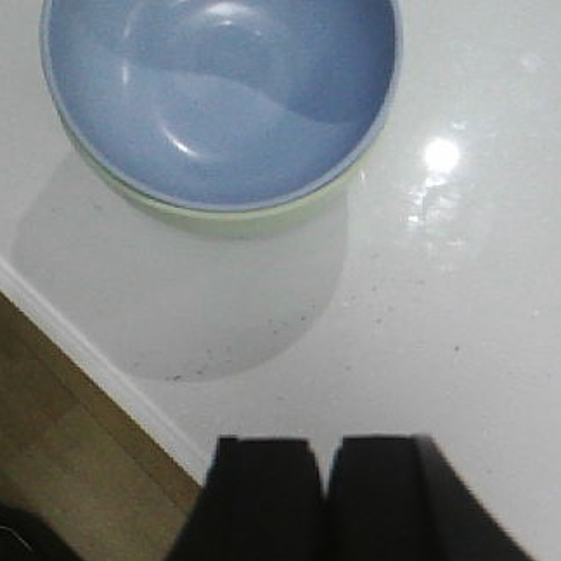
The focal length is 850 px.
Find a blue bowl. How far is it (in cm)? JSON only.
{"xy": [220, 30], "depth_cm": 37.7}
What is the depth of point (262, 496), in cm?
9.9
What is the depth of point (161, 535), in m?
1.027
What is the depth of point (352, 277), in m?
0.366
